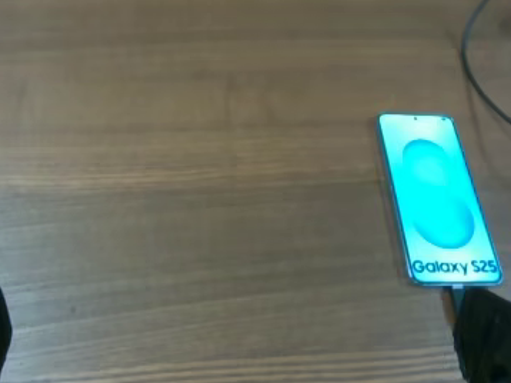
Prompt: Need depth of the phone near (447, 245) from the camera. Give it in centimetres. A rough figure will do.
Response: Roughly 34 centimetres

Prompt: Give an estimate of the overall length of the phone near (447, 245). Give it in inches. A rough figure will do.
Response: Roughly 6 inches

